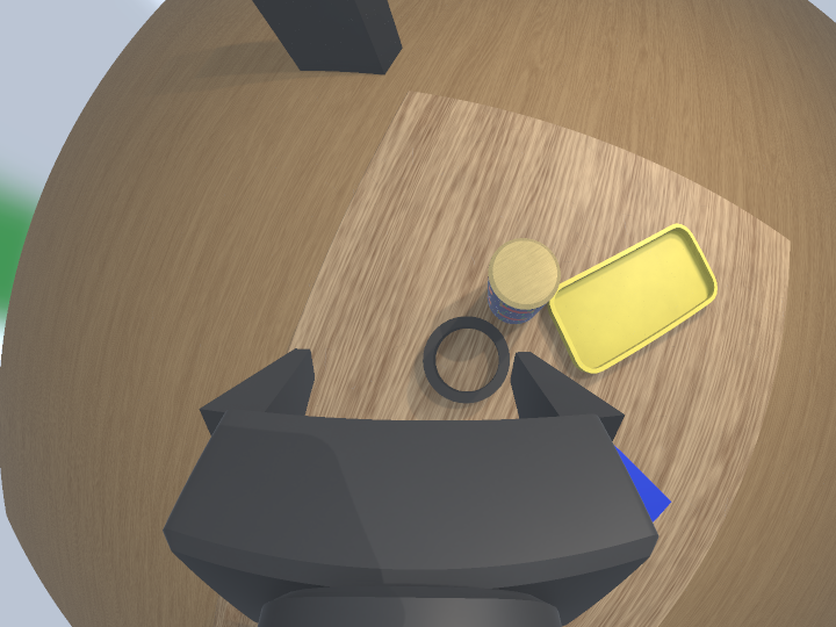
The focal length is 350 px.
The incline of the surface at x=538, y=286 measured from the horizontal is 0 deg.
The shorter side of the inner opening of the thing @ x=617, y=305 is 4 in.
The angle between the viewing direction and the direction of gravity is 13 deg.
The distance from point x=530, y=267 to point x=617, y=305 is 7 in.
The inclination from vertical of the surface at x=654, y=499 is 90 deg.
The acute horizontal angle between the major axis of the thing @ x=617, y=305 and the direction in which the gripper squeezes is 25 deg.
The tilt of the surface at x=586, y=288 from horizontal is 0 deg.
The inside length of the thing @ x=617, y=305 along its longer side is 9 in.
